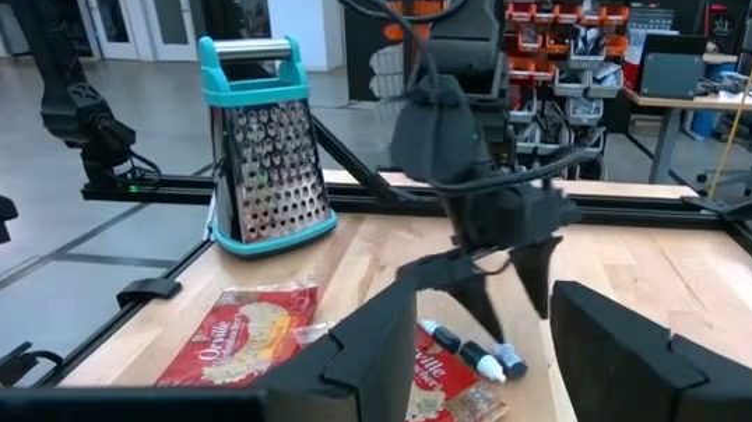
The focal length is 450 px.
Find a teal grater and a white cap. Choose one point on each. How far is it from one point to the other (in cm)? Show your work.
Teal grater: pixel (273, 213), depth ≈ 56.1 cm
White cap: pixel (489, 369), depth ≈ 38.7 cm
Offset in the image plane ≈ 28.6 cm
Depth offset = 56.1 − 38.7 = 17.4 cm
Total distance = √(offset in the image plane² + depth offset²) = √(28.6² + 17.4²) = 33.5 cm
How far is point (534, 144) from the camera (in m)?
2.402
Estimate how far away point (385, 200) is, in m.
0.700
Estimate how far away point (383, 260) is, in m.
0.577
